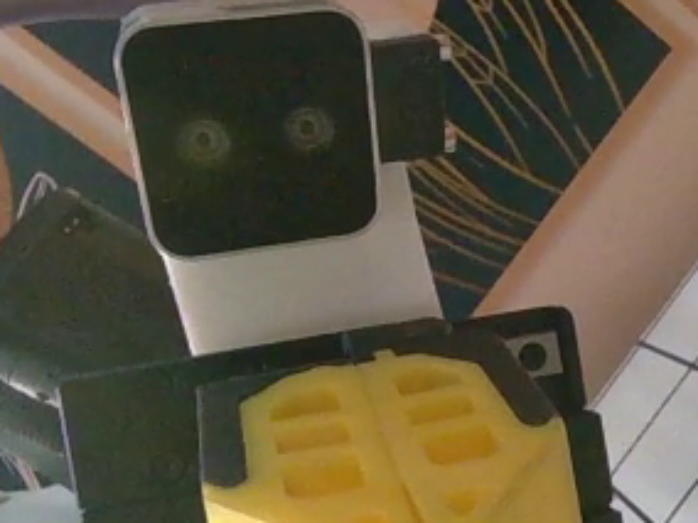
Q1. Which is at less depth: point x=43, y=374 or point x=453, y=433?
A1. point x=453, y=433

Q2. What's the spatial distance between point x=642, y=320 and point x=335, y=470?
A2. 0.720 m

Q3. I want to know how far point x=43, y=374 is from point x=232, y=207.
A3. 0.097 m

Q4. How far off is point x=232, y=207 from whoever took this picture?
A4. 0.178 m

